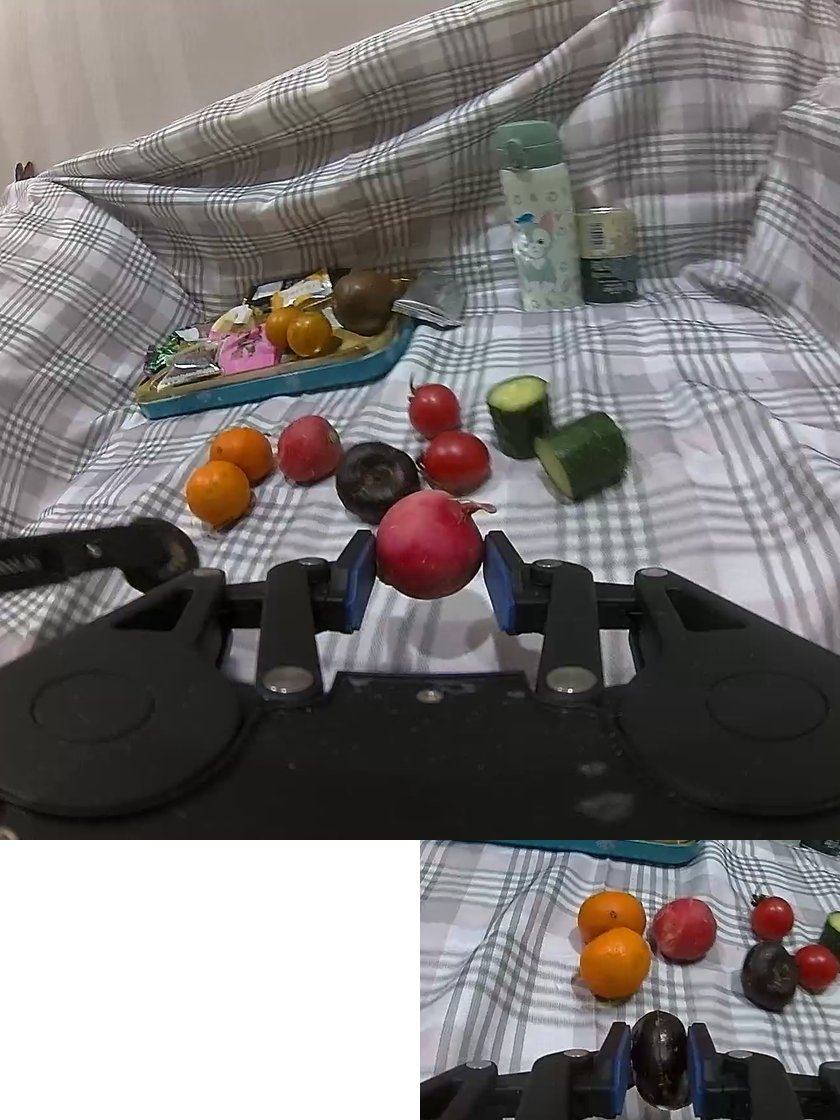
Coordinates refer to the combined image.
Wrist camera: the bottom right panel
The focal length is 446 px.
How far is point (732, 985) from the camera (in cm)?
29.7
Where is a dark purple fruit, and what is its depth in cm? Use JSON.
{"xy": [659, 1057], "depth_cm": 14.2}
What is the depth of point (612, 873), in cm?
36.5
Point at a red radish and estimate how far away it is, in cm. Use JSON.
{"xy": [684, 930], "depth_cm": 28.5}
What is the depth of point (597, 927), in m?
0.265
